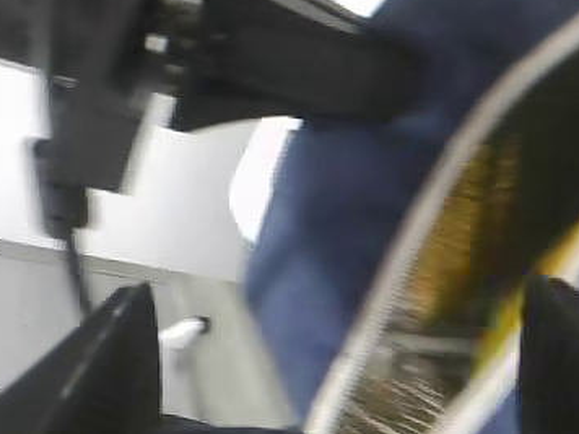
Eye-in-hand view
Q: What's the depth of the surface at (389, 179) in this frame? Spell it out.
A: twenty-six centimetres
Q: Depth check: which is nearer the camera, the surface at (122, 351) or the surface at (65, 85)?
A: the surface at (122, 351)
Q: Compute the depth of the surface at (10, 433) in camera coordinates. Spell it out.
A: eight centimetres
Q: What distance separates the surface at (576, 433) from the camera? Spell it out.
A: nine centimetres
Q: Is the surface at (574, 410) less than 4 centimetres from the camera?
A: nope
